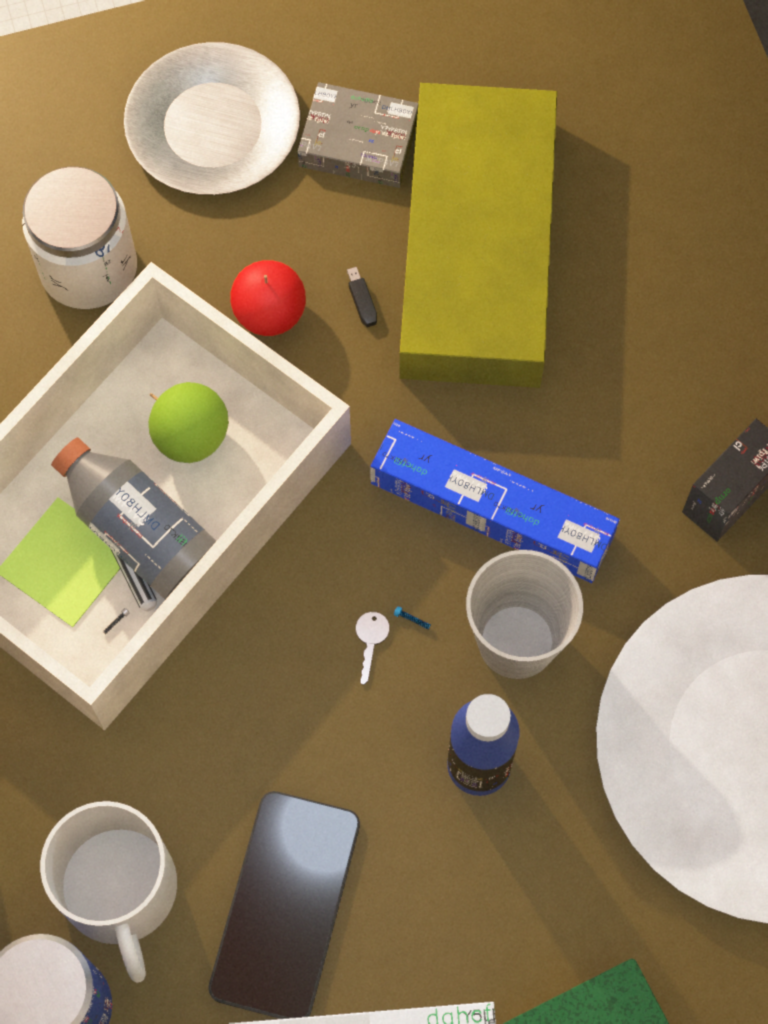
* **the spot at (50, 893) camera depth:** 1.37m
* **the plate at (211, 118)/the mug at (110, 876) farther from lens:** the plate
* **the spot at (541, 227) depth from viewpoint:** 1.60m
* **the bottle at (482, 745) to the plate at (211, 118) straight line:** 0.63m
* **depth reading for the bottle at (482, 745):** 1.38m
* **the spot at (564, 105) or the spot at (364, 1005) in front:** the spot at (364, 1005)
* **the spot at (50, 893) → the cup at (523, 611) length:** 0.42m
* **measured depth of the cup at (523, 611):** 1.53m
